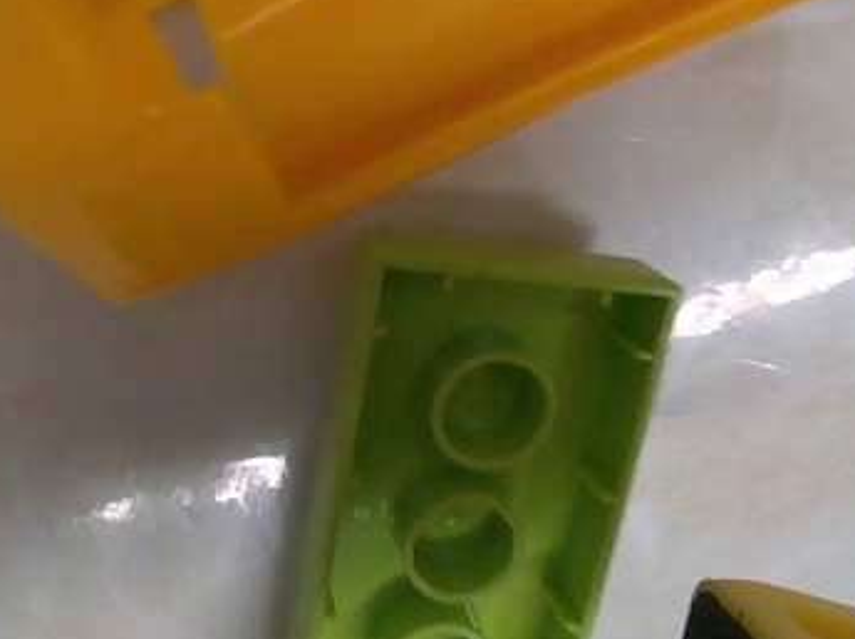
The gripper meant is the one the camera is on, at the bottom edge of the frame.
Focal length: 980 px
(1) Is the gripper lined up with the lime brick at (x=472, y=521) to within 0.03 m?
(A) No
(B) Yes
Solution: B
